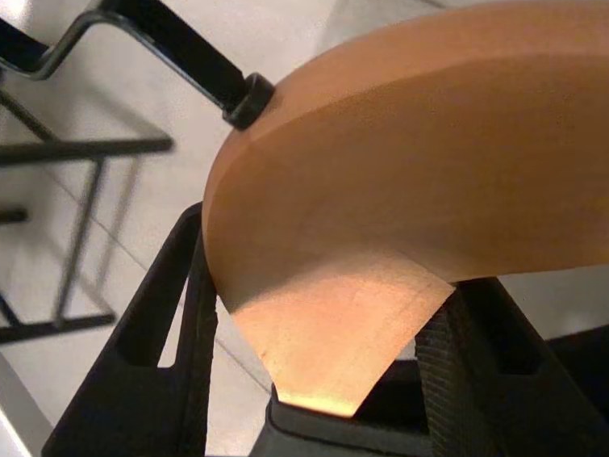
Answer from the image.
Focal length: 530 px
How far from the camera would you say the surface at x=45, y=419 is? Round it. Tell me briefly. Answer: I'd say 1.39 m.
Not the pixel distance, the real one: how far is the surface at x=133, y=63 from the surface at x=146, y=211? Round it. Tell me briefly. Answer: Roughly 0.29 m in a straight line.
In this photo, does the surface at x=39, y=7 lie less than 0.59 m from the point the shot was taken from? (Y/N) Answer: N
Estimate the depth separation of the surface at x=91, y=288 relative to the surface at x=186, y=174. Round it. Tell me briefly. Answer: Estimated 0.27 m.
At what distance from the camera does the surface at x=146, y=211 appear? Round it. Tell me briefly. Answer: It's roughly 1.05 m from the lens.
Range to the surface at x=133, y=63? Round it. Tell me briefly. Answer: It's 0.99 m away.
